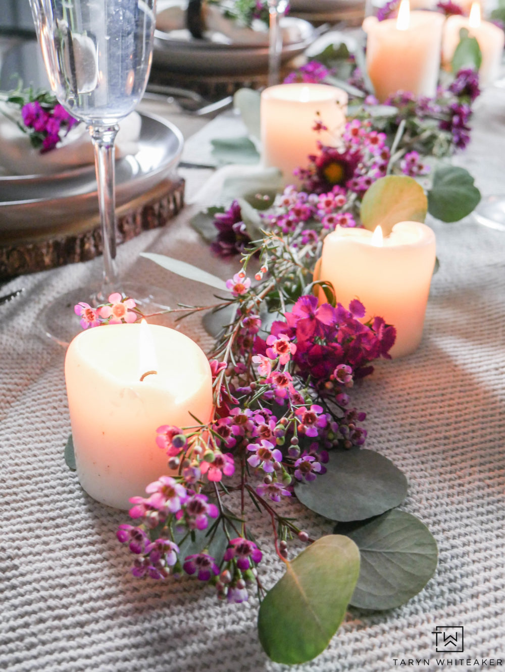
the spot at (430, 351)–the wine glass base at (70, 323) distance: 22.9cm
the stacked plate at (225, 54) depth (from camera): 97.5cm
sensor-to-wine glass base at (70, 323) distance: 63.8cm
the wine glass stem at (107, 204) camera depth: 60.7cm
nearer of the white pillar candle at (131, 404) and the spot at (180, 51): the white pillar candle at (131, 404)
deeper of the spot at (408, 560) and the spot at (430, 351): the spot at (430, 351)
d(the wine glass stem at (107, 204), the stacked plate at (225, 54)): 42.1cm
